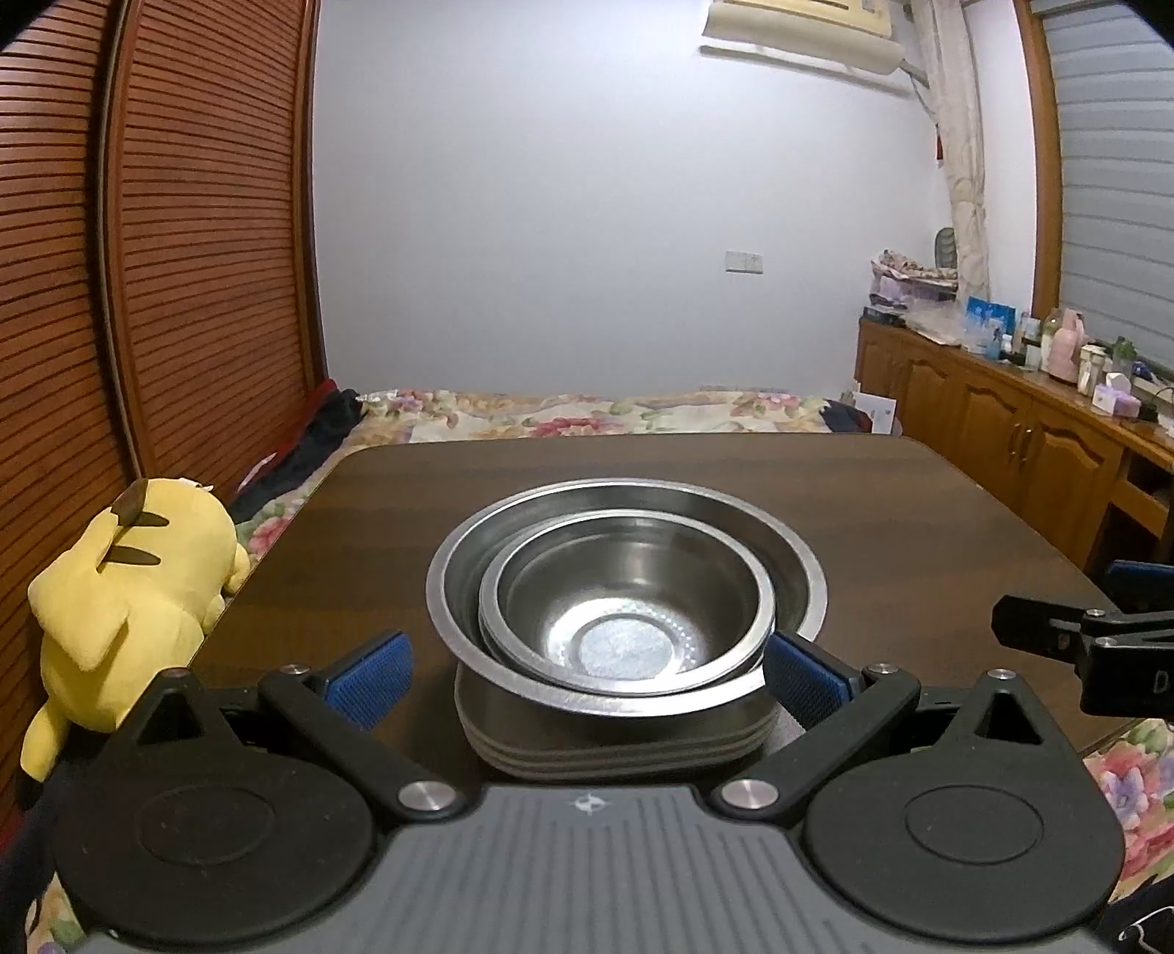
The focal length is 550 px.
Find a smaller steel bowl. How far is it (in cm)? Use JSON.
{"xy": [596, 601], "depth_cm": 28.6}
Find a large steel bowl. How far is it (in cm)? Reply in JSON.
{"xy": [458, 568], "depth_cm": 24.7}
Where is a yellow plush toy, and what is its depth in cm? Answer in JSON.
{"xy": [161, 604], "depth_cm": 51.9}
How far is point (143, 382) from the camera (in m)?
0.648
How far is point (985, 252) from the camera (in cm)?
165.3
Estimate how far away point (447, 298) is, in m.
2.107
